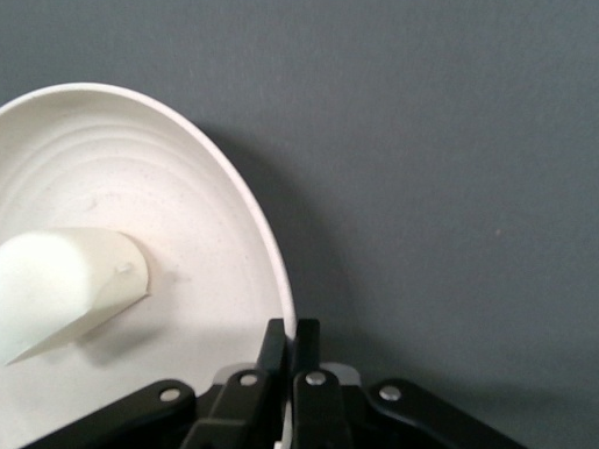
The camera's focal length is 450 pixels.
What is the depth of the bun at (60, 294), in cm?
17.2
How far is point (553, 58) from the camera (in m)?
0.160
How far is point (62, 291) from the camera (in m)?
0.158
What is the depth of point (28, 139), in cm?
18.9
